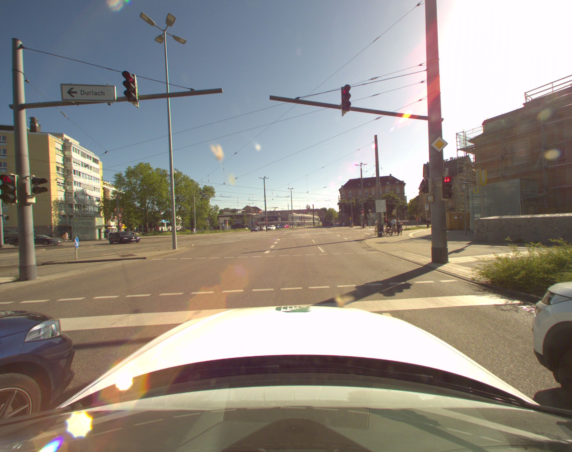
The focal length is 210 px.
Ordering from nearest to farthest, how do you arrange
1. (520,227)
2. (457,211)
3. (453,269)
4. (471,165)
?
(453,269) < (520,227) < (471,165) < (457,211)

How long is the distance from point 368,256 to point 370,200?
73797mm

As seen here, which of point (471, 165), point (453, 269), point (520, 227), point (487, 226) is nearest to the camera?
point (453, 269)

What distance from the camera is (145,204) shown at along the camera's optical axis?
5563 centimetres

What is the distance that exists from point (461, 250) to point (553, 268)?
243 inches

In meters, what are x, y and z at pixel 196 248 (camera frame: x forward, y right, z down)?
(15.33, -6.67, 1.68)

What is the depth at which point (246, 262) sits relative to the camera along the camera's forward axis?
30.1 feet

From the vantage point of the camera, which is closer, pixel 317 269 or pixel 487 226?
pixel 317 269

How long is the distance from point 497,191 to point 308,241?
16500 mm

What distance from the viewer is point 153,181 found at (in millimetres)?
53455

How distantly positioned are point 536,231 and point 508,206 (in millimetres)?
8816

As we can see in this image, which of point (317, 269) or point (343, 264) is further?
point (343, 264)

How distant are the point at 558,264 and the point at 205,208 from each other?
75705 millimetres

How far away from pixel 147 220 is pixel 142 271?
65792mm

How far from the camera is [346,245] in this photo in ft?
49.4

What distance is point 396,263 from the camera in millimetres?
8261

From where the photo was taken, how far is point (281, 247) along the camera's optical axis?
1510 centimetres

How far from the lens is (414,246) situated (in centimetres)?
1269

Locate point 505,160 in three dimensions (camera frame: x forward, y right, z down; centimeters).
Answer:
(2411, 2432, -711)

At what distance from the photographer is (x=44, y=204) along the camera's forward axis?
45648 mm

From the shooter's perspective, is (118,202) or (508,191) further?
(118,202)

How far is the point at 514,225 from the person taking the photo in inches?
451

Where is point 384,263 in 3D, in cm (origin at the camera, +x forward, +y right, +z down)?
(815, 361, 147)
